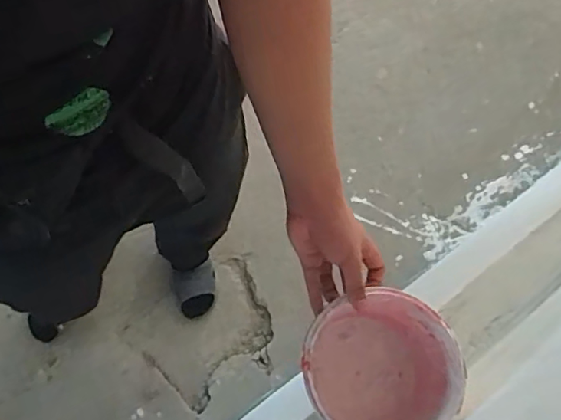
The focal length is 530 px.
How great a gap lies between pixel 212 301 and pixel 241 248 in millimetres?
157

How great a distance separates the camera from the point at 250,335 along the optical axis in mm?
1360

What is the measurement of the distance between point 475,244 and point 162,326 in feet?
2.74

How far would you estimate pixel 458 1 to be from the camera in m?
1.65

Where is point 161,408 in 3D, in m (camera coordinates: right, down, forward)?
(-0.290, 0.481, 1.279)

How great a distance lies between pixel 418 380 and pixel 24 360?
0.98 metres

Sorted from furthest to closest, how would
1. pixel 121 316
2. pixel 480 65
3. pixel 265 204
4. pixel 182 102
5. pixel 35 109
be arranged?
pixel 480 65 > pixel 265 204 > pixel 121 316 > pixel 182 102 > pixel 35 109

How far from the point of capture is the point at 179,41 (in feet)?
1.39

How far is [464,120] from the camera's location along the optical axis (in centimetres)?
154.3

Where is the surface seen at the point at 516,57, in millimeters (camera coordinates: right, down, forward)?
(666, -435, 1582)

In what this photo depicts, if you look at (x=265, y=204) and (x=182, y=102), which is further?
(x=265, y=204)

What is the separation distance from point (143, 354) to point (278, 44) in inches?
41.08

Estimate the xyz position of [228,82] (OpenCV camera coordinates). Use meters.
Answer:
(-0.056, -0.135, 0.556)

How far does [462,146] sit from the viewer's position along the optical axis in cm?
152.9

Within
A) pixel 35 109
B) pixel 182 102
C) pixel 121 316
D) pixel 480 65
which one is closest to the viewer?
pixel 35 109

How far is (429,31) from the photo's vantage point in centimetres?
160.7

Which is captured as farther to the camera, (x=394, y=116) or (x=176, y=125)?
(x=394, y=116)

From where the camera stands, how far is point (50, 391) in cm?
123.9

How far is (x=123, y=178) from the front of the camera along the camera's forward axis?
0.49 m

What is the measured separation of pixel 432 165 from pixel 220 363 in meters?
0.78

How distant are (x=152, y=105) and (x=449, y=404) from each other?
1.415ft

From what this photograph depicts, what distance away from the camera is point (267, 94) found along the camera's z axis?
48.3 centimetres
